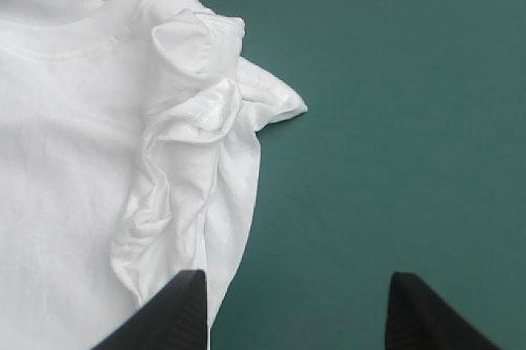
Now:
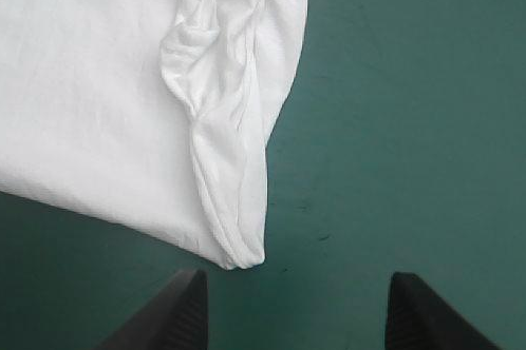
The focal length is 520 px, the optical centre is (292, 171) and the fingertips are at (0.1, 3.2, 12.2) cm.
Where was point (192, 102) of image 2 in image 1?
[140, 292]
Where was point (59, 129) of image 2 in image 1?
[4, 313]
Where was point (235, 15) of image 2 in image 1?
[186, 206]
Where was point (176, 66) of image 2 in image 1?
[126, 256]
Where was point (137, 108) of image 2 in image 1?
[85, 289]
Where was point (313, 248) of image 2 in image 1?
out of view
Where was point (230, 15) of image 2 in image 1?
[182, 206]
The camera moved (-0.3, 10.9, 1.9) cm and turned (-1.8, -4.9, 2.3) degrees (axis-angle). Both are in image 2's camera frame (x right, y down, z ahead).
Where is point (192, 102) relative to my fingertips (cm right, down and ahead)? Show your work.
In image 1: (140, 292)
Lens distortion: small
Without the rotation = (140, 292) rotated by (1.8, 4.9, -2.3) degrees = (193, 278)
Disparity in y = 278 - 102 = 176 px
Pixels from centre = 278 - 171 = 107 px
Depth = (focal length · move down - pixels from centre · move ahead) / disparity = (520 · 10.9 - 107 · 1.9) / 176 = (5668 - 203.3) / 176 = 5464.7 / 176 = 31.0 cm
Right of the camera = (x - centre x) · depth / focal length = (192 - 292) · 31.0 / 520 = -6.0 cm
Down from the camera = (y - centre y) · depth / focal length = (102 - 171) · 31.0 / 520 = -4.1 cm
Offset = (right, down, depth) - fingertips = (-6.0, -4.1, 31.0) - (0.1, 3.2, 12.2) = (-6.1, -7.3, 18.8) cm
Between the fingers? no
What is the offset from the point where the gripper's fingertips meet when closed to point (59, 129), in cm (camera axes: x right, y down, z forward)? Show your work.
In image 1: (4, 313)
Lens distortion: small
Without the rotation = (4, 313) rotated by (1.8, 4.9, -2.3) degrees = (67, 300)
Disparity in y = 300 - 129 = 171 px
Pixels from centre = 300 - 171 = 129 px
Depth = (focal length · move down - pixels from centre · move ahead) / disparity = (520 · 10.9 - 129 · 1.9) / 171 = (5668 - 245.1) / 171 = 5422.9 / 171 = 31.7 cm
Right of the camera = (x - centre x) · depth / focal length = (59 - 292) · 31.7 / 520 = -14.2 cm
Down from the camera = (y - centre y) · depth / focal length = (129 - 171) · 31.7 / 520 = -2.6 cm
Offset = (right, down, depth) - fingertips = (-14.2, -2.6, 31.7) - (0.1, 3.2, 12.2) = (-14.3, -5.8, 19.5) cm
Between the fingers? no
